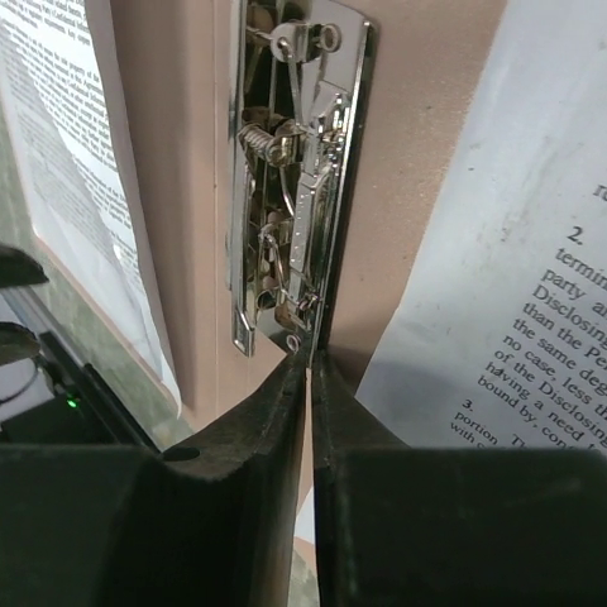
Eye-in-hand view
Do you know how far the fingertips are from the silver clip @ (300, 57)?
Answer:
I'd put it at 0.083 meters.
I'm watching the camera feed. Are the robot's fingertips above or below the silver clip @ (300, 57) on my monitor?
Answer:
The robot's fingertips appear below the silver clip @ (300, 57) in the camera image.
